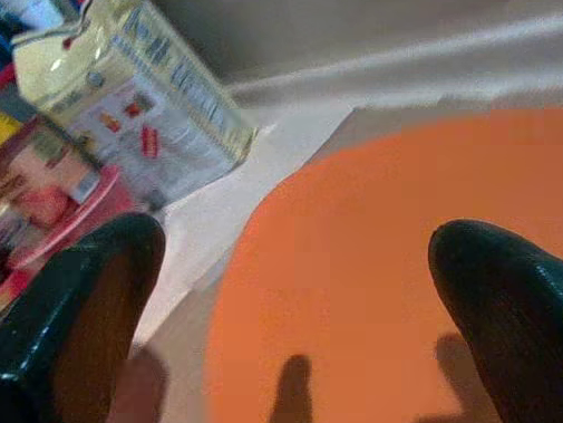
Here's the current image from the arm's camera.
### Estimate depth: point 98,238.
8.0 cm

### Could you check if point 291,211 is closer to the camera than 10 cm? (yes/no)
no

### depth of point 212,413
22.4 cm

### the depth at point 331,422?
18.3 cm

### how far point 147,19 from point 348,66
19.1 cm

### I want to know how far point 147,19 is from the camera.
40.9 cm

